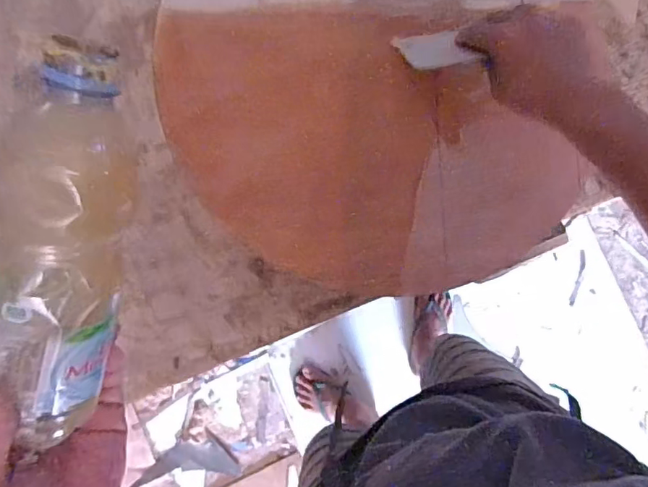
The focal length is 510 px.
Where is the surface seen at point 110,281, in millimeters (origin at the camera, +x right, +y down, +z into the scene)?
(-226, 41, 603)

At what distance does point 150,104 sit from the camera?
1.948 feet

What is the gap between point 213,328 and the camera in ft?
1.977

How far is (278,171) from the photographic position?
1.940ft

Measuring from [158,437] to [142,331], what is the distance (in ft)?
2.754

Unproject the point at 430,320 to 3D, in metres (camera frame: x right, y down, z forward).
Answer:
(0.284, 0.203, 1.303)

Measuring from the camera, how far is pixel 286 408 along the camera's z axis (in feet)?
4.426

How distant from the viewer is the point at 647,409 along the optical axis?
1.249 m

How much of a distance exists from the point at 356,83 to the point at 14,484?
433 millimetres

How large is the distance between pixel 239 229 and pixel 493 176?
0.975 ft

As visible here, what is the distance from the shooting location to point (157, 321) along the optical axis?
60.6 centimetres

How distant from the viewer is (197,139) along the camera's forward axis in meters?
0.595

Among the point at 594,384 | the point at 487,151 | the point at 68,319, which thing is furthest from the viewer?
the point at 594,384

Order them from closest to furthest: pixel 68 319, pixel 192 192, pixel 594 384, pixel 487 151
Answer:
1. pixel 68 319
2. pixel 487 151
3. pixel 192 192
4. pixel 594 384

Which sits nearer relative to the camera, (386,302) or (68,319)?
(68,319)

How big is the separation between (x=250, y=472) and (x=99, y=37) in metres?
1.089

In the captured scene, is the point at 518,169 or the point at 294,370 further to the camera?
the point at 294,370

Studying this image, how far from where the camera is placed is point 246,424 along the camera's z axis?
135.1 centimetres

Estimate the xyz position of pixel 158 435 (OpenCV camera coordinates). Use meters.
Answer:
(-0.387, 0.466, 1.332)

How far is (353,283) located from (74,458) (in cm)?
31.0

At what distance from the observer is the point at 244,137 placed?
0.590 meters

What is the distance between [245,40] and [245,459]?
1.099 m

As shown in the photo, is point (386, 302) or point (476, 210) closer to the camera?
point (476, 210)
